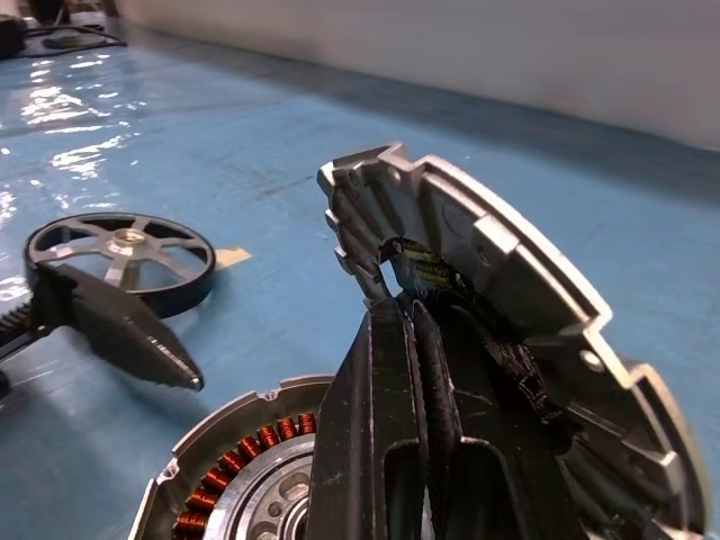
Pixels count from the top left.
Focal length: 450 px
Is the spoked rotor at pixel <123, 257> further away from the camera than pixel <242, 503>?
Yes.
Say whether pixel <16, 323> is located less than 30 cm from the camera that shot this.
Yes.
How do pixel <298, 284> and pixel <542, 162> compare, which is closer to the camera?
pixel <298, 284>
